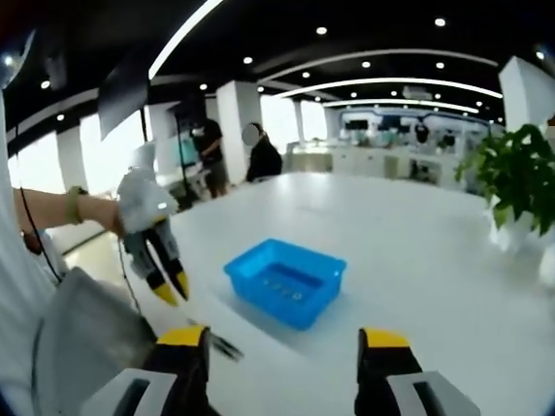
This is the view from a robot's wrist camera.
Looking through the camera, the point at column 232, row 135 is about 3778 mm away.
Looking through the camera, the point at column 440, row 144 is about 3295 mm away.
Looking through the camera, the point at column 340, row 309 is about 269 mm away.
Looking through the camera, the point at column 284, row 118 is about 4770 mm away.
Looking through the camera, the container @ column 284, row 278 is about 354 mm away.
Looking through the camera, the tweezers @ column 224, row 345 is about 227 mm away.
